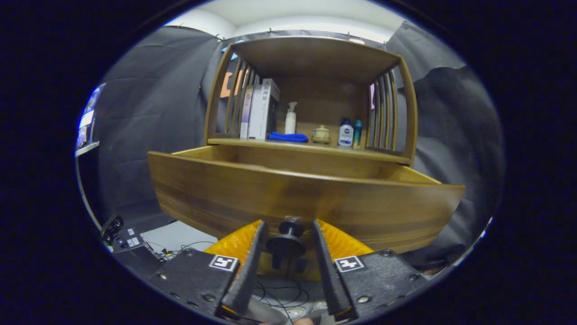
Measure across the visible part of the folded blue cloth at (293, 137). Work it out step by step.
Physical span ~ 14.3 cm
Opposite edges: (268, 136), (308, 139)
Span in pixels = sqrt((308 - 268)**2 + (139 - 136)**2) = 40 px
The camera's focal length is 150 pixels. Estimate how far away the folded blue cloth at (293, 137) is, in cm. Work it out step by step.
Distance from the camera = focal length * physical span / span in pixels = 150 * 14.3 / 40 = 53.6 cm
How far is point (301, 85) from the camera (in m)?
0.597
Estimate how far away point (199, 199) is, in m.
0.158
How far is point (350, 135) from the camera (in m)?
0.590
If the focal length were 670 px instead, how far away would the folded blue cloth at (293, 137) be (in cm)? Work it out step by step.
Distance from the camera = focal length * physical span / span in pixels = 670 * 14.3 / 40 = 239.5 cm
